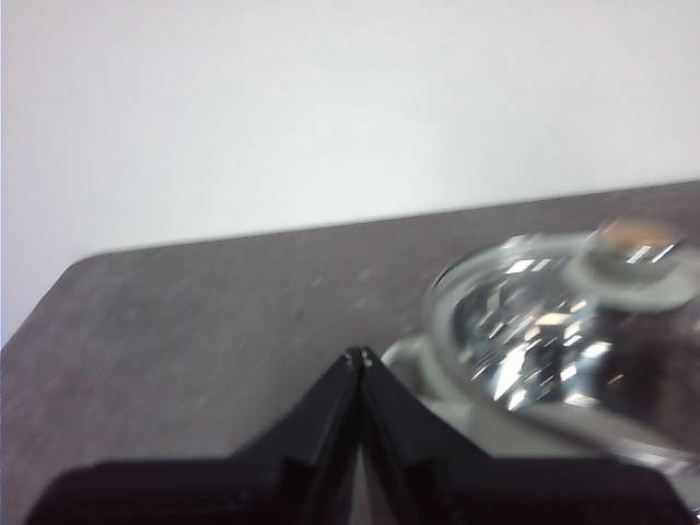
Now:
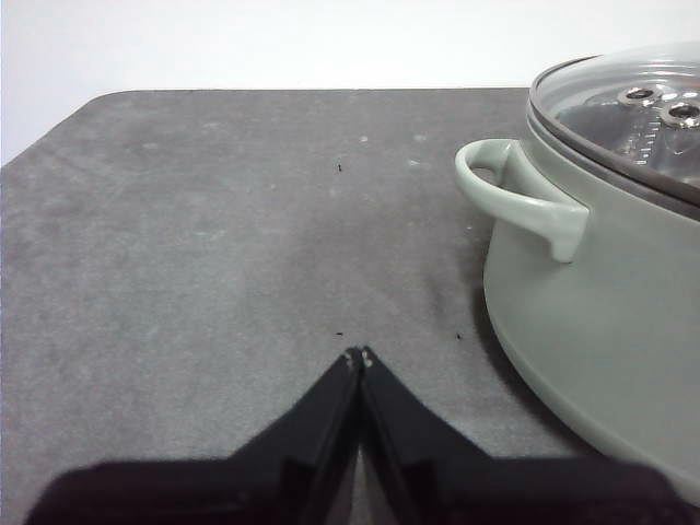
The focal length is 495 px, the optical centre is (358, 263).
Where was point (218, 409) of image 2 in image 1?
out of view
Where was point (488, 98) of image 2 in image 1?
[420, 226]
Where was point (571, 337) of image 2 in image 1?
hidden
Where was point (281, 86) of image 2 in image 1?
[241, 232]
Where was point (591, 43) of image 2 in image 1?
[499, 170]
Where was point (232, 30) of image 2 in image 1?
[194, 192]
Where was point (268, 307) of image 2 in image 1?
hidden
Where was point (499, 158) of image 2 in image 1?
[408, 352]
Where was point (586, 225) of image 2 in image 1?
[464, 419]
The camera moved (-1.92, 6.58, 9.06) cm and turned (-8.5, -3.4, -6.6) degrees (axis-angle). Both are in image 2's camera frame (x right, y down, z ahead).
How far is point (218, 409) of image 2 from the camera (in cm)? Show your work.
In image 1: out of view, so can't triangulate
Estimated depth ≈ 26.0 cm
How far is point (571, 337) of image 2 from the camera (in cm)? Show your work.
In image 1: hidden, so can't triangulate
Estimated depth ≈ 21.0 cm
